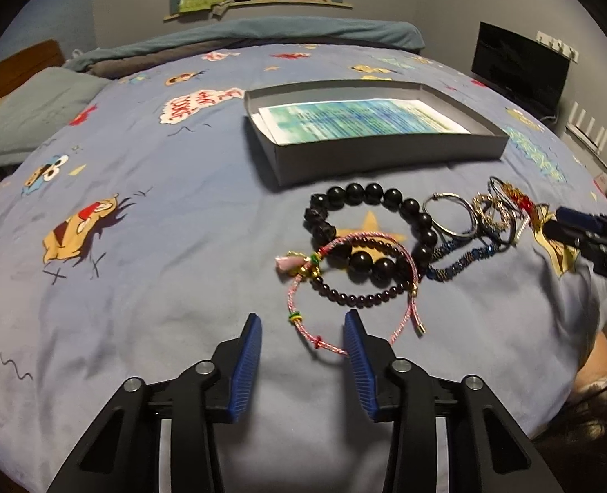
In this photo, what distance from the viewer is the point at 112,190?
20.7 centimetres

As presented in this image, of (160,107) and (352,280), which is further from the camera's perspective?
(160,107)

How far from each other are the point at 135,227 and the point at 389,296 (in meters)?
0.184

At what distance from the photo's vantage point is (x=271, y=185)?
195mm

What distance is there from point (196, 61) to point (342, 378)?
3.221ft

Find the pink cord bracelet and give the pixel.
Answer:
[347,290]

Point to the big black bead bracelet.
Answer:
(369, 229)

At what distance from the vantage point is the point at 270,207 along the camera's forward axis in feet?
0.581

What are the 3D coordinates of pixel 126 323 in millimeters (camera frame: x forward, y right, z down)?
(116, -104, 44)

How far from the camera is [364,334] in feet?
0.314

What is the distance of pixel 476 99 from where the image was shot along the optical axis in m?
0.444

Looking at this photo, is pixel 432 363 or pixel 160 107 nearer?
pixel 432 363

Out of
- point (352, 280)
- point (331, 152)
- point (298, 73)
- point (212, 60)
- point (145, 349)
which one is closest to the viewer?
point (145, 349)

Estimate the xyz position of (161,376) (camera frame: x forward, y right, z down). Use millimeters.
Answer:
(103, -74, 67)

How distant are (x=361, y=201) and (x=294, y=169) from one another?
0.055m

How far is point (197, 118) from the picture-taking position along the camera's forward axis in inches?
11.76

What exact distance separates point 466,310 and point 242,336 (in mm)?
138

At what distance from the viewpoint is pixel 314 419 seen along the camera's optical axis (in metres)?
0.102

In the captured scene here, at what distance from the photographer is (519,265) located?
14.9 centimetres
